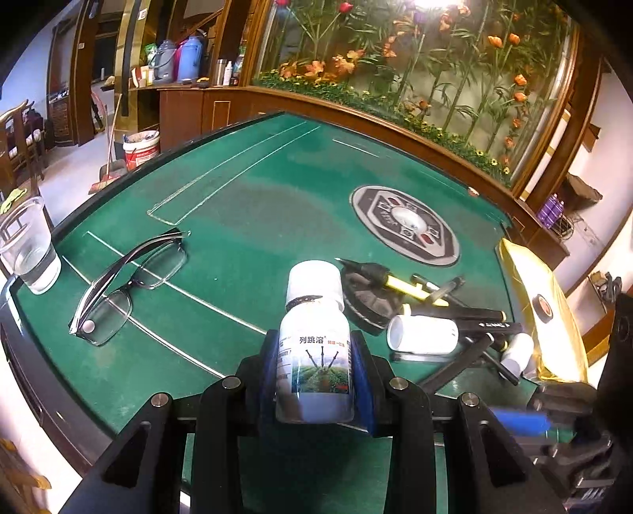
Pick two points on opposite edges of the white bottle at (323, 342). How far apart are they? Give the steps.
Actual span ~ 3.1 cm
Opposite edges: (279, 342), (349, 342)
Span in pixels = 349 - 279 = 70 px
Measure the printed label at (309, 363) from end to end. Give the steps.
Actual span ~ 3.0 cm
Opposite edges: (277, 363), (349, 363)
Span in pixels = 349 - 277 = 72 px
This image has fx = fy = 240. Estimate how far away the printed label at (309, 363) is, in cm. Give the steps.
Depth = focal length * actual span / span in pixels = 240 * 3.0 / 72 = 10.0 cm
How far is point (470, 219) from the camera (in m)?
0.452
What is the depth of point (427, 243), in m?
0.322
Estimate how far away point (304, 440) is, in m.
0.132
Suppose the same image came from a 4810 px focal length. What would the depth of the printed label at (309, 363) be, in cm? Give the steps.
Depth = focal length * actual span / span in pixels = 4810 * 3.0 / 72 = 200.4 cm
